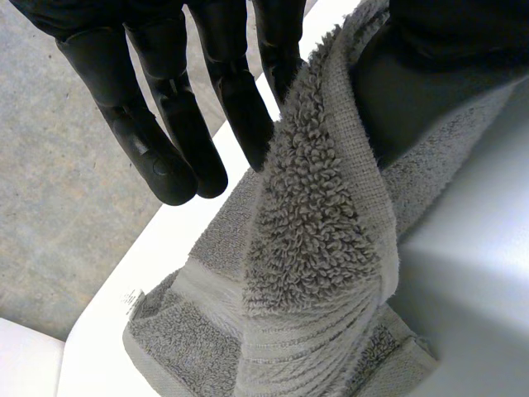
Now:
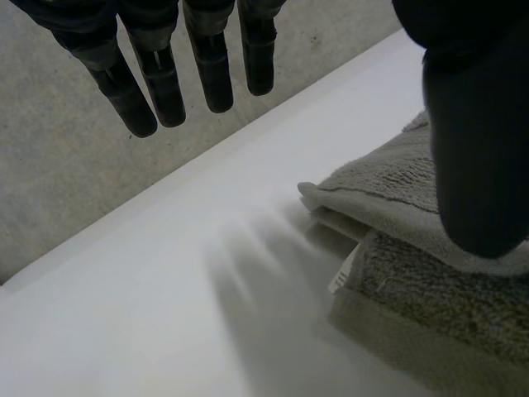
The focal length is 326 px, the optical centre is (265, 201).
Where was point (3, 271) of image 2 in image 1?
[60, 329]
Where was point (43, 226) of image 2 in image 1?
[81, 273]
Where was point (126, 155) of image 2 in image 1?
[132, 182]
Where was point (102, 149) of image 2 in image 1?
[109, 184]
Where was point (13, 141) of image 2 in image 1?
[29, 205]
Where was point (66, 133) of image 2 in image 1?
[73, 181]
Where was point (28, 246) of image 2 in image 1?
[74, 297]
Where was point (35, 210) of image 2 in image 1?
[70, 261]
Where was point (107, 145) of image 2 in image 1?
[113, 180]
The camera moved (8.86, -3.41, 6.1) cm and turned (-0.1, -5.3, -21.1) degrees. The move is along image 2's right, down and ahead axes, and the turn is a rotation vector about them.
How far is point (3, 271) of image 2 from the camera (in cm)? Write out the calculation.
In image 1: (60, 329)
Lens distortion: small
Corrected for the turn = (60, 329) rotated by (0.1, 5.3, 21.1) degrees = (70, 249)
Parallax in x = 70 - 3 = 67 px
Pixels from centre = 70 - 265 = -195 px
Depth = (focal length × move right - pixels from centre × move ahead) / parallax = (326 × 8.86 - (-195) × 6.1) / 67 = (2888.36 - (-1189.5)) / 67 = 4077.86 / 67 = 60.9 cm
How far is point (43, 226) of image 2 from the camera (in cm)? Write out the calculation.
In image 1: (81, 273)
Lens distortion: small
Corrected for the turn = (81, 273) rotated by (0.1, 5.3, 21.1) degrees = (106, 207)
Parallax in x = 106 - 43 = 63 px
Pixels from centre = 106 - 265 = -159 px
Depth = (focal length × move right - pixels from centre × move ahead) / parallax = (326 × 8.86 - (-159) × 6.1) / 63 = (2888.36 - (-969.9)) / 63 = 3858.26 / 63 = 61.2 cm
